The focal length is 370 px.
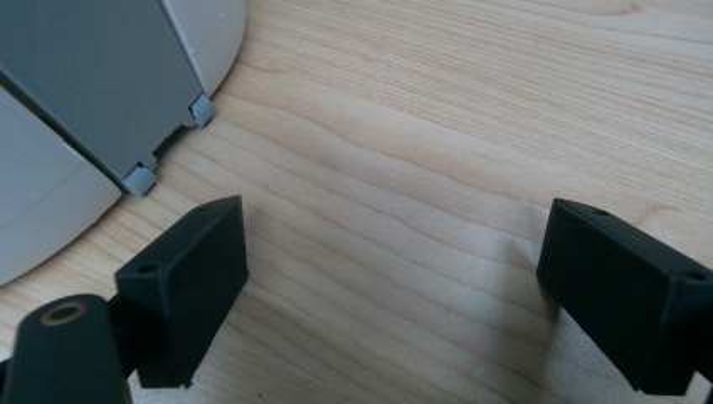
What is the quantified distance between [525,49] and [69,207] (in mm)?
205

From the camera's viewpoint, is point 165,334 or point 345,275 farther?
point 345,275

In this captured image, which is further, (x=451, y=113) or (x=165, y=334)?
(x=451, y=113)

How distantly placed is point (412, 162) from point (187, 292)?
10.5cm

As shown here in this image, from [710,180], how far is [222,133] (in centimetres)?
19.9

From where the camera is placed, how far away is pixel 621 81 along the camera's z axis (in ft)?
0.520

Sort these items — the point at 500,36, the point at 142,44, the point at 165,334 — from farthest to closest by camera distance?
the point at 500,36
the point at 142,44
the point at 165,334

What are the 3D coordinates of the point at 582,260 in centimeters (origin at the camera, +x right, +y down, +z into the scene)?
(5.3, 1.4, 8.5)

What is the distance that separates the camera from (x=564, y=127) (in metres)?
0.153

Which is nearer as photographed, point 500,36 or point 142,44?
point 142,44

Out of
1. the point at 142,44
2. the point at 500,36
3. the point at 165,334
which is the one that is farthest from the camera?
the point at 500,36

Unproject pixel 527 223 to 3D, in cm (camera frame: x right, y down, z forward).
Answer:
(6.5, 0.8, 13.8)

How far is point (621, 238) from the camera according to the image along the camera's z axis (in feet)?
0.244

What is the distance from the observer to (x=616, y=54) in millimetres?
164

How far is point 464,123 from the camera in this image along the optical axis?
6.21 inches

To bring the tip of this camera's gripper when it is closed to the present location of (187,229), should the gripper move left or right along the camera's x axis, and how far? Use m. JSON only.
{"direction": "left", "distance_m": 0.046}

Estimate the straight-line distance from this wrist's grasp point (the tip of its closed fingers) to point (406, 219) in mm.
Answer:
33

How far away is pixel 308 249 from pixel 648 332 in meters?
0.105

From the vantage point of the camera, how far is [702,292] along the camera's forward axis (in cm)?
6.1

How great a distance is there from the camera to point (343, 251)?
14.1cm

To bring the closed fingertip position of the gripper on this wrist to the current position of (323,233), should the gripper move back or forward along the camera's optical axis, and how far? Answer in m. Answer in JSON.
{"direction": "forward", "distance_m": 0.032}

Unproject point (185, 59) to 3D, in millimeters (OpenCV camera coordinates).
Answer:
(-70, -58, 149)

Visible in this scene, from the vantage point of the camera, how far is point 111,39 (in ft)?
0.394

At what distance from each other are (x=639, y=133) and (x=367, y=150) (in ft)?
0.365

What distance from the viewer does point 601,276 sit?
79 mm

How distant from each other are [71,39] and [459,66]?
14.8 cm

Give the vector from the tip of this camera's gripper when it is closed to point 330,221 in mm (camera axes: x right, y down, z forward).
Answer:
(-19, 1, 34)
